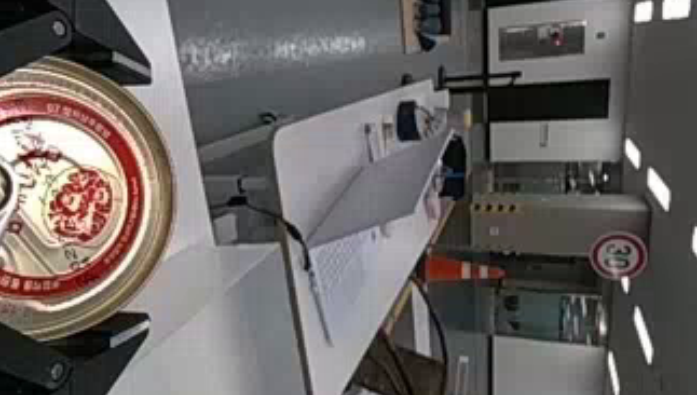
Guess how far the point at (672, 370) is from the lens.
Around 221.5 in.

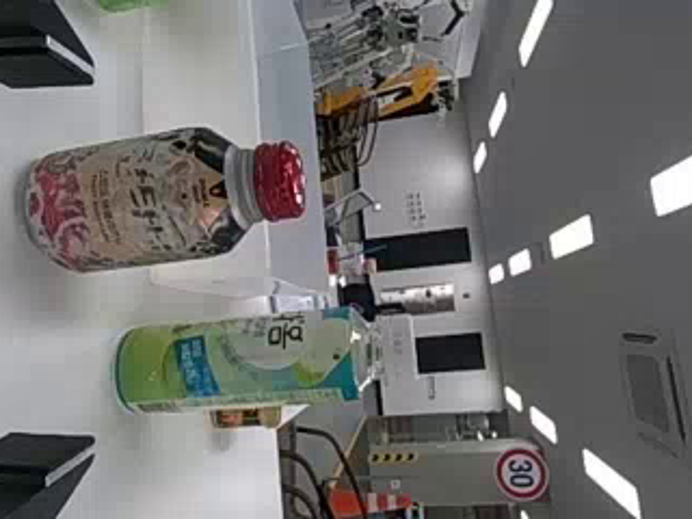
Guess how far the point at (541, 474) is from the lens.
Around 167.8 in.

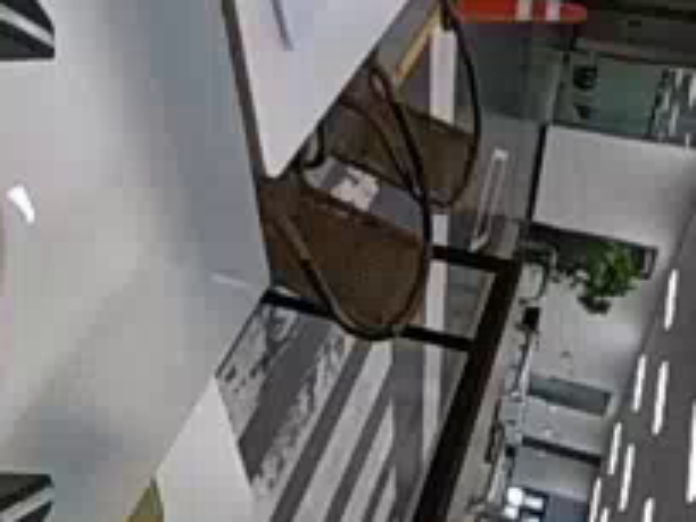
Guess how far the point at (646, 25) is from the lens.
Around 386.4 in.

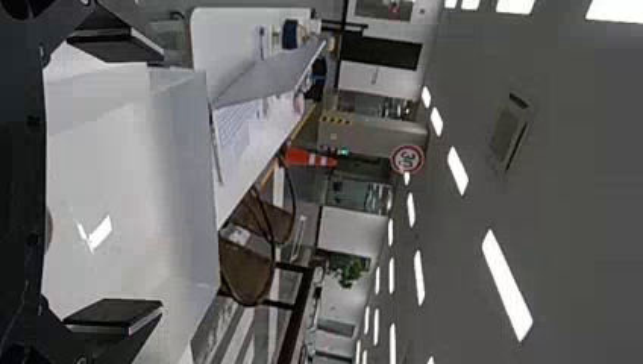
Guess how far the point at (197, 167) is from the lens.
Around 16.4 in.

